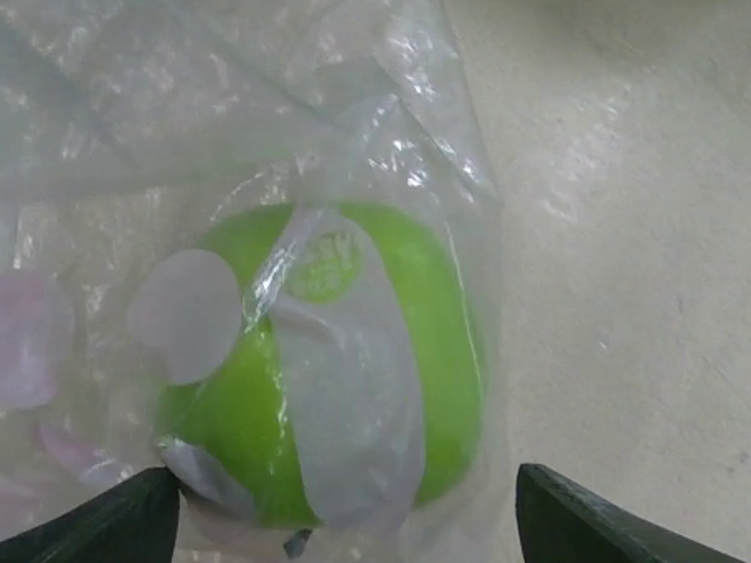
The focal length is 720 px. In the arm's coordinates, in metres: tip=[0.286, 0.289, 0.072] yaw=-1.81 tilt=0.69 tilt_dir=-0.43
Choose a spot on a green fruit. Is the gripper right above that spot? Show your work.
Green fruit: at (221, 413)
Where the gripper would land: (343, 476)
Offset right in the picture ≈ -0.024 m
Offset up in the picture ≈ 0.015 m
Picture right, in the arm's axes = (cos(yaw), sin(yaw)) = (cos(-1.81), sin(-1.81)) = (-0.237, -0.972)
Picture up, in the arm's axes = (-sin(yaw), cos(yaw)) = (0.972, -0.237)
Move = offset right * picture right + offset up * picture up = -0.024 * (-0.237, -0.972) + 0.015 * (0.972, -0.237) = (0.020, 0.020) m
Target = tip + move = (0.286, 0.289) + (0.020, 0.020) = (0.306, 0.309) m
Length of the move = sqrt(0.020^2 + 0.020^2) = 0.028 m
Lined up (within 0.02 m)? 0.028 >= 0.02, so no
